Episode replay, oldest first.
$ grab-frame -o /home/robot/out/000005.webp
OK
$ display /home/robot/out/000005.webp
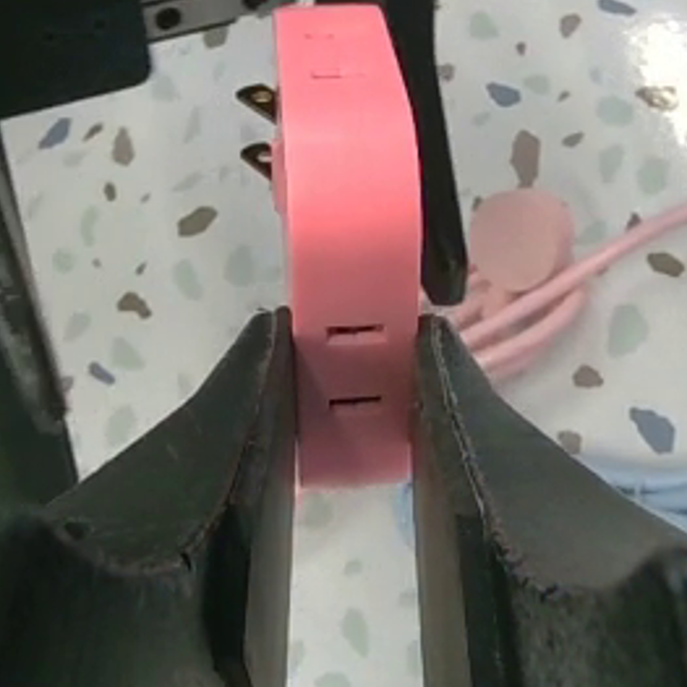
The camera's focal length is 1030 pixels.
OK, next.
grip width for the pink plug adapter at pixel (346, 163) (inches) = 0.6
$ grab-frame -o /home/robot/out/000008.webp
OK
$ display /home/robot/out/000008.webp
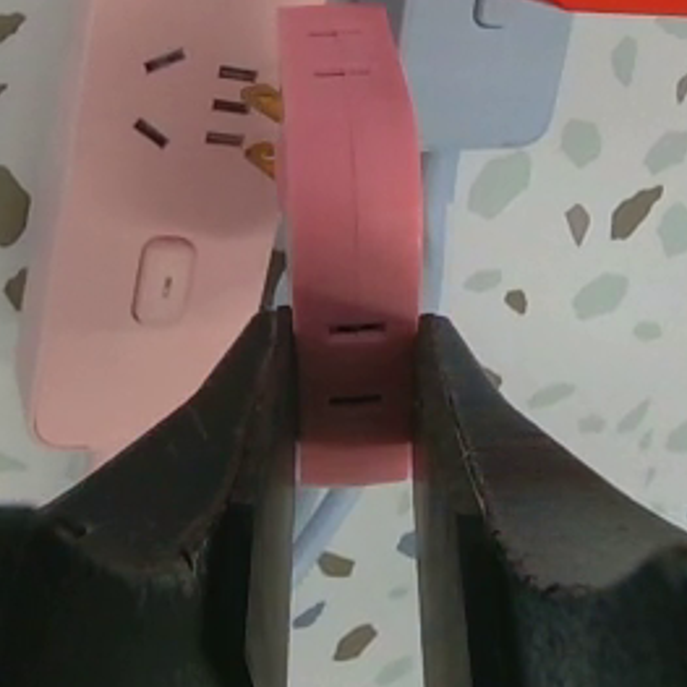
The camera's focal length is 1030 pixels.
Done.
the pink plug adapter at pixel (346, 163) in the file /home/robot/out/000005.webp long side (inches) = 2.7
